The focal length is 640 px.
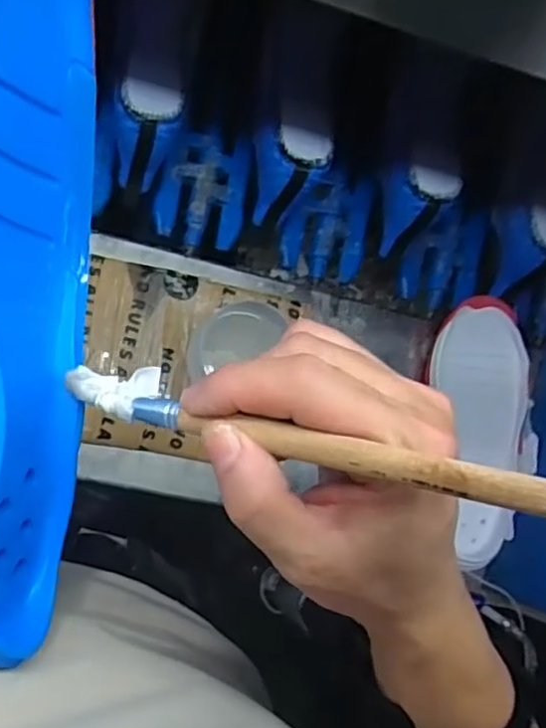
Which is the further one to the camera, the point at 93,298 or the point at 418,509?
the point at 93,298

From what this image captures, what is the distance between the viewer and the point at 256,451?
0.213 metres

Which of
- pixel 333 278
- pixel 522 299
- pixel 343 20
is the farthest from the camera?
pixel 522 299

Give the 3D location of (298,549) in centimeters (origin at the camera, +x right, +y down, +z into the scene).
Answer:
(0.8, 6.3, 21.4)

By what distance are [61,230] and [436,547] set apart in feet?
0.625

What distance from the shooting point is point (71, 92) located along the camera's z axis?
259 mm

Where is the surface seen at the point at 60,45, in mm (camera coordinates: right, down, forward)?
(-79, -110, 247)

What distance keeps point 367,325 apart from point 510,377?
168mm

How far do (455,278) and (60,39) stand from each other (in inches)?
25.43

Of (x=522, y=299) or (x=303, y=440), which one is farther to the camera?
(x=522, y=299)

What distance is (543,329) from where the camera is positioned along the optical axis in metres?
0.888

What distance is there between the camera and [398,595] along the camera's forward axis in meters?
0.229

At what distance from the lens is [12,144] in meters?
0.232

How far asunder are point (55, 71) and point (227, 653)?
297mm

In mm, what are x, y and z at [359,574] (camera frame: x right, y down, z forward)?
(29, 74, 222)

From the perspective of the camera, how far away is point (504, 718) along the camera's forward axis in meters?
0.278

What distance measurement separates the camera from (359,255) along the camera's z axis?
30.86 inches

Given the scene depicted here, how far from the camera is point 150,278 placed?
65.2 cm

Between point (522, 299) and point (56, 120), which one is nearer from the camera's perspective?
point (56, 120)

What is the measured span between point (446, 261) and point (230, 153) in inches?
10.80

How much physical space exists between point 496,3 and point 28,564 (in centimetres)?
71.6

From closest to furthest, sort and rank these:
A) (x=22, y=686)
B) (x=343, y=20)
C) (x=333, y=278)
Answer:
(x=22, y=686), (x=343, y=20), (x=333, y=278)

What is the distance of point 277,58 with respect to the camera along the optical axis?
0.700 metres
